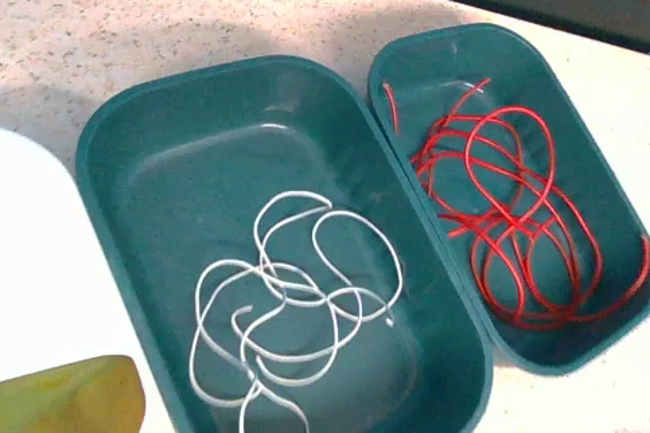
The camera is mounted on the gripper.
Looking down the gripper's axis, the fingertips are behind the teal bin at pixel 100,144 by 179 millimetres.
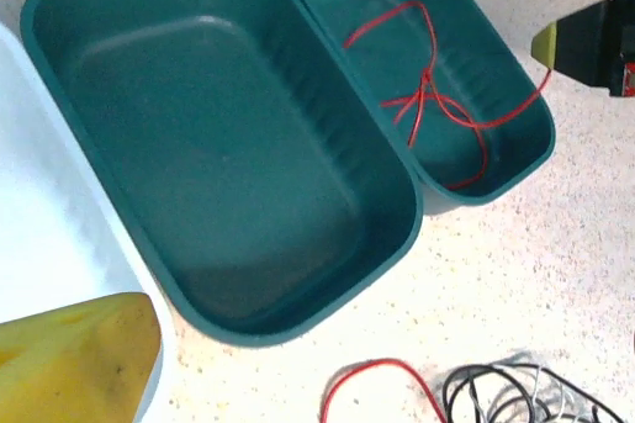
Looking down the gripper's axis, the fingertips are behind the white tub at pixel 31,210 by 148 millimetres.
